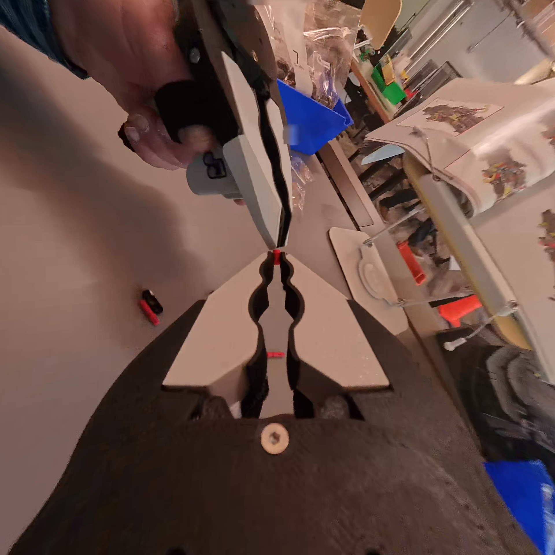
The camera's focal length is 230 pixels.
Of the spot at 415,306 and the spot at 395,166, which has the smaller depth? spot at 415,306
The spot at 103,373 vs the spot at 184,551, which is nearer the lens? spot at 184,551
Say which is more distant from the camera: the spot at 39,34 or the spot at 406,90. spot at 406,90
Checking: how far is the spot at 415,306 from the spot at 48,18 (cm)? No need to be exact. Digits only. 66
